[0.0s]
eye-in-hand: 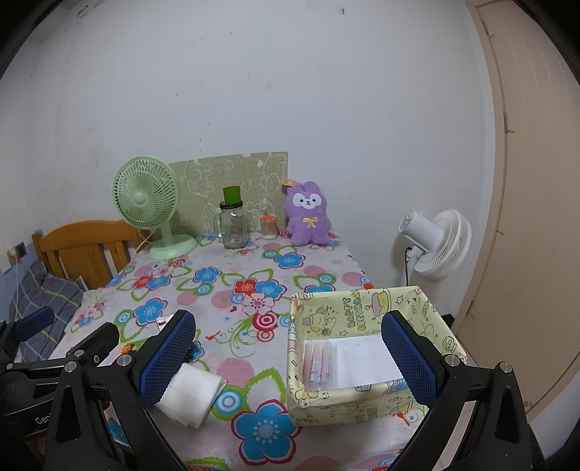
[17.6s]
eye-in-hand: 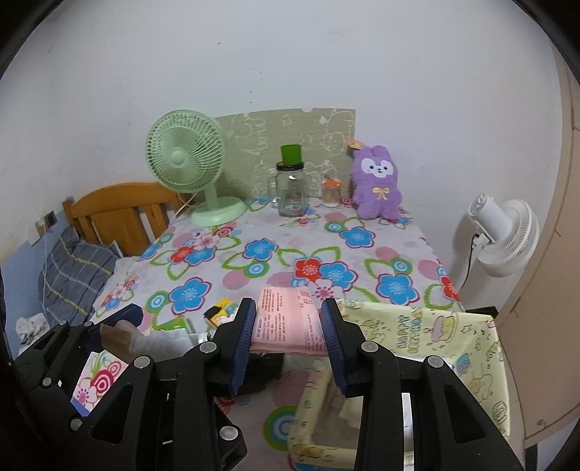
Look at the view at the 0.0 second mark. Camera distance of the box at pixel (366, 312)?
0.300 metres.

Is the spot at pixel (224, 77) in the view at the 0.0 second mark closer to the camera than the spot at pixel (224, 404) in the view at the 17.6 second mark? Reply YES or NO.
NO.

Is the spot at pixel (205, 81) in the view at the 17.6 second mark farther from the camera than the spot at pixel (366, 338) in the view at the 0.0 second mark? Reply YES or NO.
YES.

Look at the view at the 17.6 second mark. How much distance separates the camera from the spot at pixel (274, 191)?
0.703 metres.

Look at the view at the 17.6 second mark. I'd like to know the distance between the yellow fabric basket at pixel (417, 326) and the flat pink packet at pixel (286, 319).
0.171 metres.

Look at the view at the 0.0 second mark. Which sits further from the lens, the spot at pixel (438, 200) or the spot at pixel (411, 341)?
The spot at pixel (438, 200).

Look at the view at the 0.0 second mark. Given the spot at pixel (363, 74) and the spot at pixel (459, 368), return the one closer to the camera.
The spot at pixel (459, 368).

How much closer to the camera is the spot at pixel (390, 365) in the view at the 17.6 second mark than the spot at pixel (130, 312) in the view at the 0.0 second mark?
0.323 metres.

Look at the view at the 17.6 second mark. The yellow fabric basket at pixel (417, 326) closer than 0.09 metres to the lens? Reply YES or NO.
NO.

